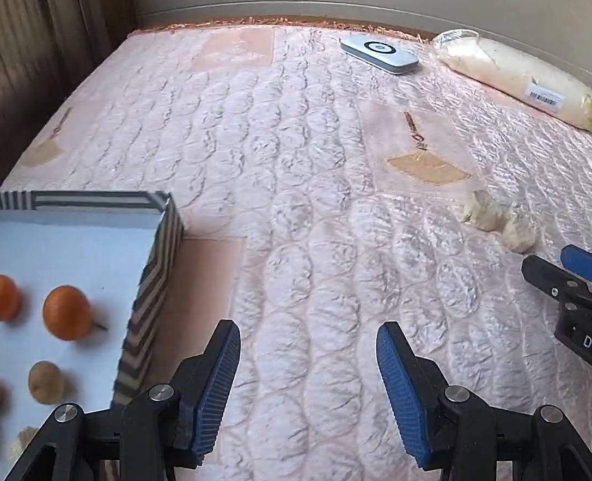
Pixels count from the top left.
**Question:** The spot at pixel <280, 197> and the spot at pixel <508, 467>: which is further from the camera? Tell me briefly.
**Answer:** the spot at pixel <280, 197>

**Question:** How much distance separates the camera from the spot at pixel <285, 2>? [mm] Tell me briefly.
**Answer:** About 578 mm.

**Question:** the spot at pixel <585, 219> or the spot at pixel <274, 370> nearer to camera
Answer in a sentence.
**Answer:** It's the spot at pixel <274, 370>.

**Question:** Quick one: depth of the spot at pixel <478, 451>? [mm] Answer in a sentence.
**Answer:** The camera is 54 mm from the spot at pixel <478, 451>.

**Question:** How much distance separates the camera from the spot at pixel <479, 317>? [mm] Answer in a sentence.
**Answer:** It's roughly 187 mm from the lens.

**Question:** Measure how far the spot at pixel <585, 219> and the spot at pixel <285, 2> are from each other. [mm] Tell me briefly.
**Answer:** Looks like 664 mm.

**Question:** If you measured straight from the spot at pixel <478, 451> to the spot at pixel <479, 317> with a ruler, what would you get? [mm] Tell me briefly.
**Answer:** ~154 mm

